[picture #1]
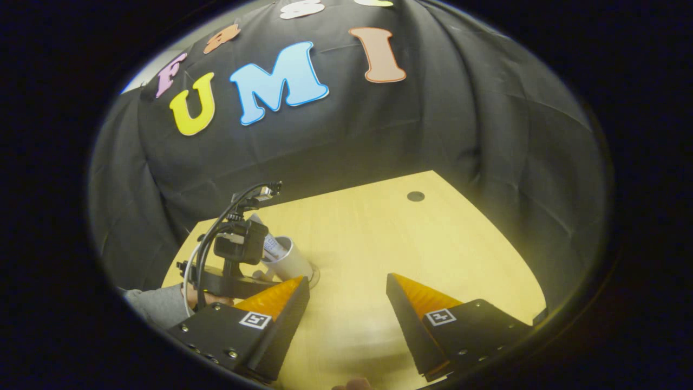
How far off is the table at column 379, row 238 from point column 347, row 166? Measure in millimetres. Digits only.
352
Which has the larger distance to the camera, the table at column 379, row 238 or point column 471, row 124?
point column 471, row 124
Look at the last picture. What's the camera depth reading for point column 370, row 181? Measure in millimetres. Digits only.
678
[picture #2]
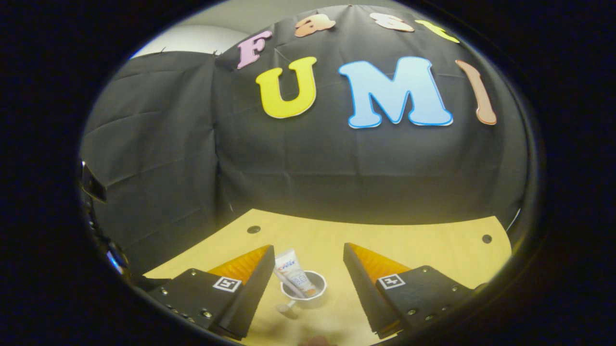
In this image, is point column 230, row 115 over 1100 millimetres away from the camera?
no
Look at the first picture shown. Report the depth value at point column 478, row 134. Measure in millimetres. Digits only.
490
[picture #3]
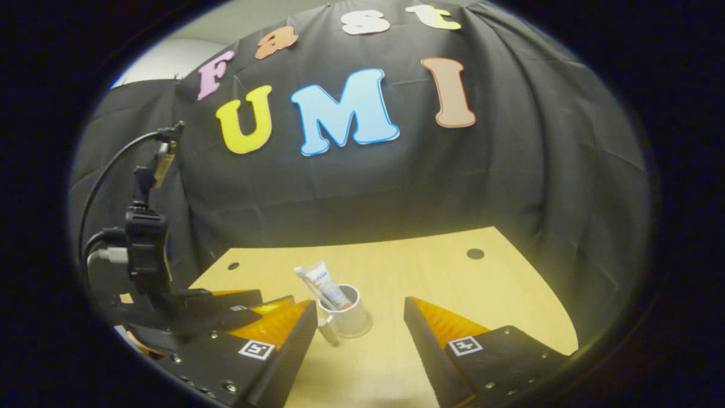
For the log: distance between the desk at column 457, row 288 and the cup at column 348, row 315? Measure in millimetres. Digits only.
264
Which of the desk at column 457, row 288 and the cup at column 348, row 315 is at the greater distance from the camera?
desk
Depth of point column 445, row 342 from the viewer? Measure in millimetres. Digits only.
71
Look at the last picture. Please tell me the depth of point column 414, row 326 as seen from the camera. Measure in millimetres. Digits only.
107
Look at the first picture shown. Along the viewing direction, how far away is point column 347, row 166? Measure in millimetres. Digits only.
638
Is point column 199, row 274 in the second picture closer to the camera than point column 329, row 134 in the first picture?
yes
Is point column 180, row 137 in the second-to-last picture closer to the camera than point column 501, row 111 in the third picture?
no
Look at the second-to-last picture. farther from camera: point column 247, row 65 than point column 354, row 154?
yes
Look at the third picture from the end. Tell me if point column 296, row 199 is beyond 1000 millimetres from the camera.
no
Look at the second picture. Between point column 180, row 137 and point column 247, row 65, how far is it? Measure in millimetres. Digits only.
604
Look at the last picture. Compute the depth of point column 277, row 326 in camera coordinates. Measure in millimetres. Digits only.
91
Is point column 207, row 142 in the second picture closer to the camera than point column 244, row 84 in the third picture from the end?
no
